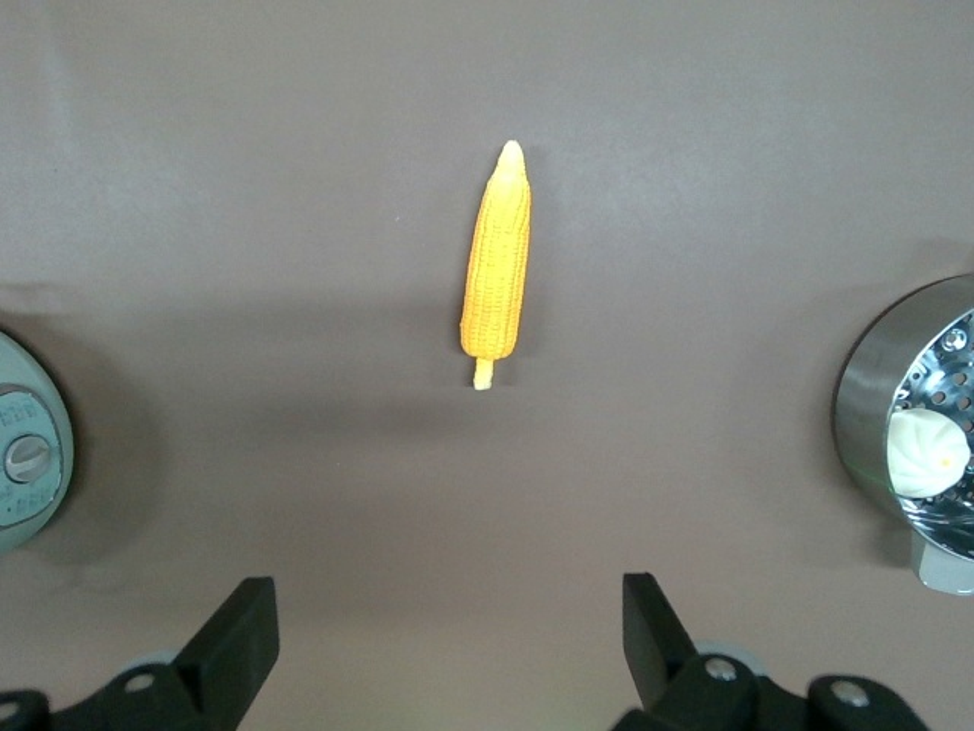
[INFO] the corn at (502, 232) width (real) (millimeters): 48
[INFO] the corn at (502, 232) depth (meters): 0.474
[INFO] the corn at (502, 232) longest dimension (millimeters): 207
